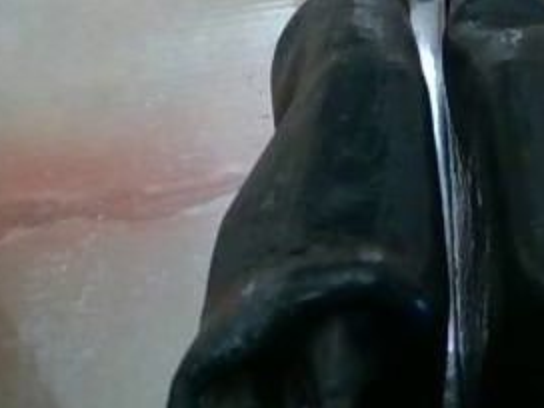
Report the depth value at the spot at pixel <1, 399>.
=> 9.3 centimeters
Report the depth value at the spot at pixel <73, 369>.
=> 9.3 centimeters
Report the depth value at the spot at pixel <263, 25>.
=> 10.9 centimeters
Report the depth value at the spot at pixel <243, 115>.
=> 10.4 centimeters
Report the depth value at the spot at pixel <345, 45>.
=> 7.7 centimeters
Report the depth value at the spot at pixel <373, 105>.
=> 6.8 centimeters
please estimate depth for the spot at pixel <91, 317>
=> 9.5 centimeters
